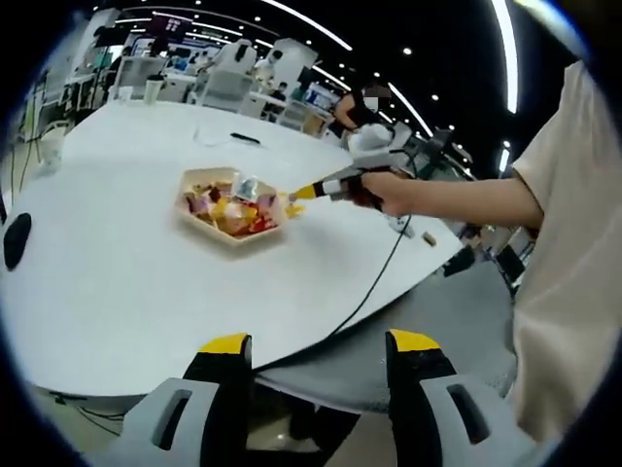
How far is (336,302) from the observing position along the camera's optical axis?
316 millimetres

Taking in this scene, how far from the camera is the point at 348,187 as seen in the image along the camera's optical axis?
0.337 m

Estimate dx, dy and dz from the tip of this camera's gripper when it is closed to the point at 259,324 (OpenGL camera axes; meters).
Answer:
(-0.063, -0.052, -0.102)

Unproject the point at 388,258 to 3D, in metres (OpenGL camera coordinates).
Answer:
(0.192, -0.052, -0.518)

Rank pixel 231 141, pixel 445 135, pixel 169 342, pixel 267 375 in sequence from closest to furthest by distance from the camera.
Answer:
pixel 169 342 < pixel 267 375 < pixel 231 141 < pixel 445 135

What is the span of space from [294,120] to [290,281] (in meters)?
3.134

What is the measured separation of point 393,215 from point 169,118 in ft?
2.692

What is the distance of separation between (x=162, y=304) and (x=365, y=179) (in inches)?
13.16

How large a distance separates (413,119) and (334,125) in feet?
14.429

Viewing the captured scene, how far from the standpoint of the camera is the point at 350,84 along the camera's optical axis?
4.305m

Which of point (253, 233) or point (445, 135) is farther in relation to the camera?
point (445, 135)

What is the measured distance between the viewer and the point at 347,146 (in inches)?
64.75

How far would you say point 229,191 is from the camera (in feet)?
1.188

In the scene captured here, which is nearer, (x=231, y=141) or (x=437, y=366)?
(x=437, y=366)

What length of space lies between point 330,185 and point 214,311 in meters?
0.260

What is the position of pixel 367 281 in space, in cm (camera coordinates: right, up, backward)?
(10.6, -8.6, -39.8)

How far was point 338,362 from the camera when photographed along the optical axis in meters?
0.234

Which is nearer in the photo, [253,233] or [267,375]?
[267,375]

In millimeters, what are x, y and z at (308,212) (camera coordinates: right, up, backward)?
(-15, 61, -484)

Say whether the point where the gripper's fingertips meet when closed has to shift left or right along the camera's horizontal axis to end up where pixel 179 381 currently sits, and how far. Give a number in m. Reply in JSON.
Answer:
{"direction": "left", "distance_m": 0.050}

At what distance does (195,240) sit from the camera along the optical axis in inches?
10.38

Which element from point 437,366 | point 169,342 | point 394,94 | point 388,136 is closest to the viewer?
point 437,366

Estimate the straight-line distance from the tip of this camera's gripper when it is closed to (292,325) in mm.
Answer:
139

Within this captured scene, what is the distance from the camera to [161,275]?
0.646ft

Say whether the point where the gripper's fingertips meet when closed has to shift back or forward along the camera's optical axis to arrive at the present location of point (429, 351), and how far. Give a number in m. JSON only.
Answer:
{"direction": "back", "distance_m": 0.049}

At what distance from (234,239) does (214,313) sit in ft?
0.341

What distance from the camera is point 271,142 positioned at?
2.579 ft
